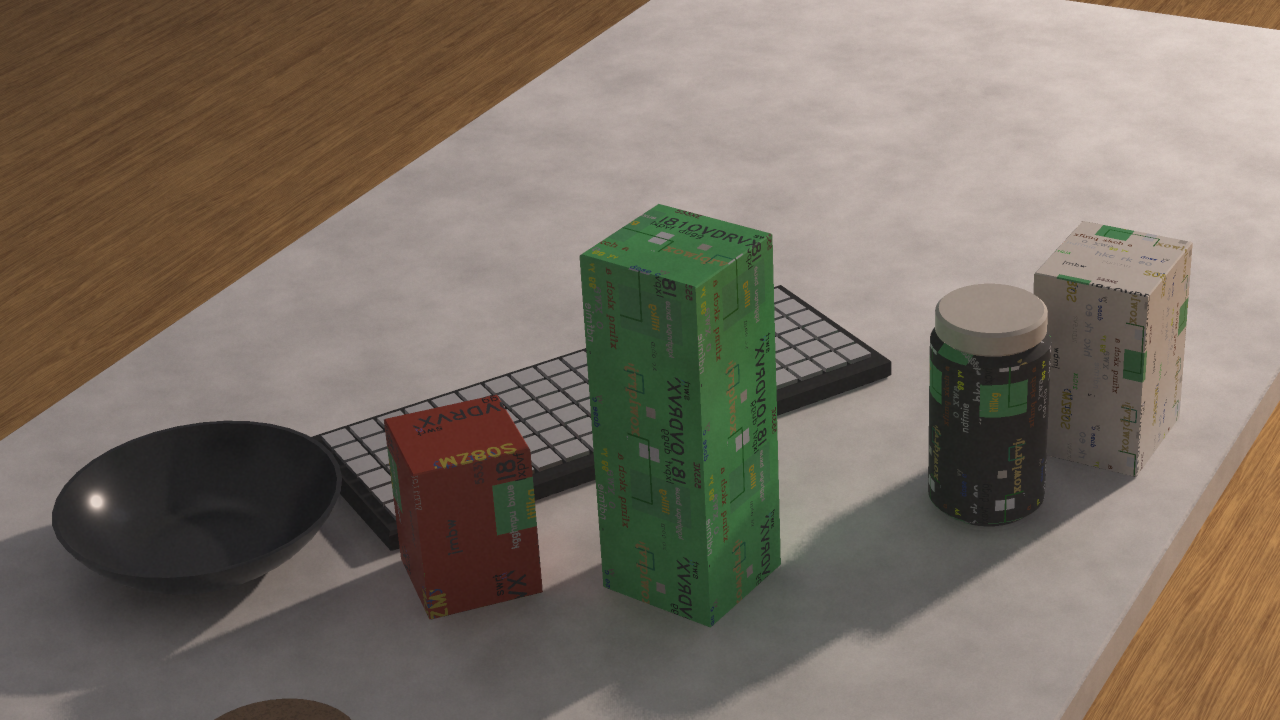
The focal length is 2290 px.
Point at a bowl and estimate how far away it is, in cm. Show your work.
Pixel: (198, 505)
Edge pixels: (55, 532), (340, 484)
Size in pixels = √((340 − 55)² + (532 − 484)²) = 289 px
Real size ≈ 16.5 cm
Distance = focal length × real size ÷ size in pixels = 2290 × 16.5 ÷ 289 = 130.7 cm
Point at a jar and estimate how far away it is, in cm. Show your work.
Pixel: (988, 404)
Edge pixels: (984, 525), (992, 284)
Size in pixels = √((992 − 984)² + (525 − 284)²) = 241 px
Real size ≈ 14.0 cm
Distance = focal length × real size ÷ size in pixels = 2290 × 14.0 ÷ 241 = 133.0 cm
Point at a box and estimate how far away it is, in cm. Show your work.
Pixel: (683, 410)
Edge pixels: (675, 208), (685, 617)
Size in pixels = √((685 − 675)² + (617 − 208)²) = 409 px
Real size ≈ 22.7 cm
Distance = focal length × real size ÷ size in pixels = 2290 × 22.7 ÷ 409 = 127.1 cm
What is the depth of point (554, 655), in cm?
124.4
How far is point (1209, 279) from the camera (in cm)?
158.1
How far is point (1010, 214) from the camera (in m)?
1.685
